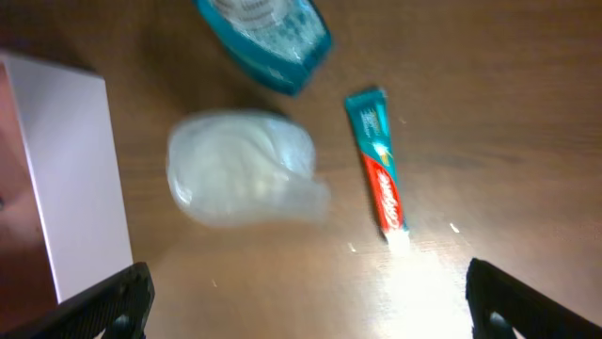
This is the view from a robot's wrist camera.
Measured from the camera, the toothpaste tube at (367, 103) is 0.259 m away.
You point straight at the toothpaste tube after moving 0.057 m right and 0.014 m up.
